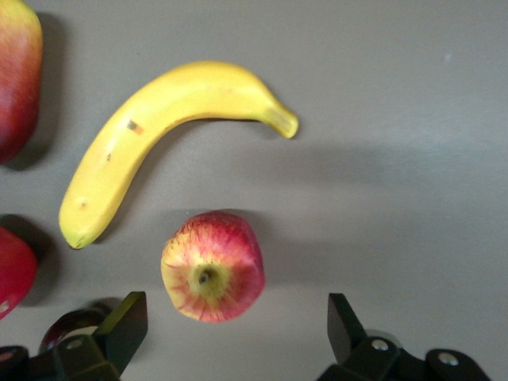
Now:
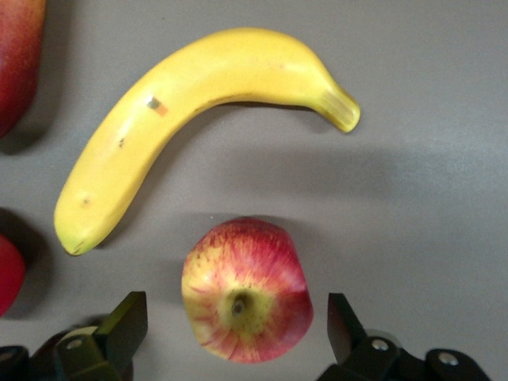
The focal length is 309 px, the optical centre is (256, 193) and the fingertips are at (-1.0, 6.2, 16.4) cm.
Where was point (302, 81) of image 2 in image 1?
[248, 101]
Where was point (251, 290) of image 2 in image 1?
[213, 264]
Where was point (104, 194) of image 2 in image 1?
[98, 198]
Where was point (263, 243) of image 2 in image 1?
[220, 228]
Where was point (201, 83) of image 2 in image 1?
[168, 108]
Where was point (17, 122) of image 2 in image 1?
[25, 145]
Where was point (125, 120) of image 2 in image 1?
[111, 139]
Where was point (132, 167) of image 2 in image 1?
[118, 175]
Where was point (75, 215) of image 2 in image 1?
[76, 216]
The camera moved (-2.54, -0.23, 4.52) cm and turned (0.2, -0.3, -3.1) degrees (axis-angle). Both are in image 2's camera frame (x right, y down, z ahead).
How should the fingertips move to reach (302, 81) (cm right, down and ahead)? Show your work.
Match in image 1: (248, 101)
Lens distortion: small
Without the rotation = (248, 101) rotated by (-0.2, 0.3, 3.1) degrees = (255, 102)
Shift in x = 255 − 302 = -47 px
Pixels from centre = 255 − 256 = -1 px
Depth = (focal length × move right − pixels from centre × move ahead) ÷ shift = (309 × (-2.54) − (-1) × 4.52) ÷ (-47) = (-784.86 − (-4.52)) ÷ (-47) = -780.34 ÷ (-47) = 16.6 cm
Right of the camera = (x − centre x) × depth ÷ focal length = (302 − 256) × 16.6 ÷ 309 = 2.5 cm
Down from the camera = (y − centre y) × depth ÷ focal length = (81 − 193) × 16.6 ÷ 309 = -6.0 cm
From the fingertips = (right, down, depth) − fingertips = (2.5, -6.0, 16.6) − (-1.0, 6.2, 16.4) = (3.5, -12.2, 0.2) cm
Would closing now pinch that exact spot? no
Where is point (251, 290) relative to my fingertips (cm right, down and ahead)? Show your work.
Match in image 1: (213, 264)
Lens distortion: small
Without the rotation = (213, 264) rotated by (-0.2, 0.3, 3.1) degrees = (211, 263)
Shift in x = 211 − 251 = -40 px
Pixels from centre = 211 − 256 = -45 px
Depth = (focal length × move right − pixels from centre × move ahead) ÷ shift = (309 × (-2.54) − (-45) × 4.52) ÷ (-40) = (-784.86 − (-203.4)) ÷ (-40) = -581.46 ÷ (-40) = 14.5 cm
Right of the camera = (x − centre x) × depth ÷ focal length = (251 − 256) × 14.5 ÷ 309 = -0.2 cm
Down from the camera = (y − centre y) × depth ÷ focal length = (290 − 193) × 14.5 ÷ 309 = 4.6 cm
From the fingertips = (right, down, depth) − fingertips = (-0.2, 4.6, 14.5) − (-1.0, 6.2, 16.4) = (0.8, -1.6, -1.9) cm
Would closing now pinch that exact spot? maybe
